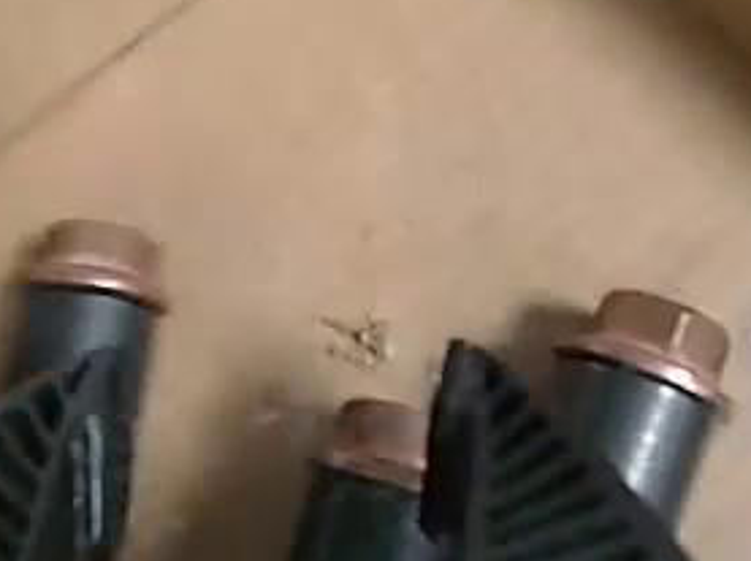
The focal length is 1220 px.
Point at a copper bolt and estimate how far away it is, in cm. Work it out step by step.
Pixel: (85, 256)
Edge pixels: (36, 245), (161, 272)
Size in pixels = sqrt((161 - 36)**2 + (272 - 245)**2) = 128 px
Actual size ~ 1.6 cm
Depth = focal length * actual size / size in pixels = 1220 * 1.6 / 128 = 15.2 cm
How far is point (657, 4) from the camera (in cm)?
16.3
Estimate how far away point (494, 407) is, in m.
0.112
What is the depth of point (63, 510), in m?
0.110
